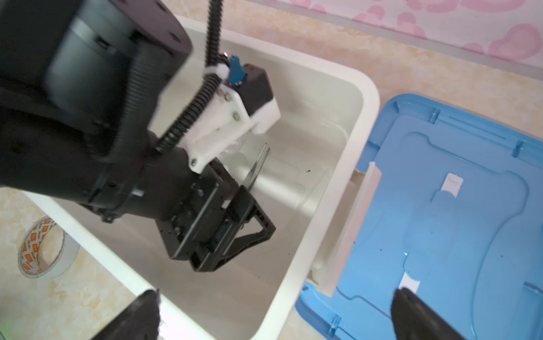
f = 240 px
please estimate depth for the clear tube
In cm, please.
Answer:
I don't see any clear tube in this image.
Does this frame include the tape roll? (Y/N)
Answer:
Y
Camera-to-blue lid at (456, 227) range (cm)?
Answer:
30.4 centimeters
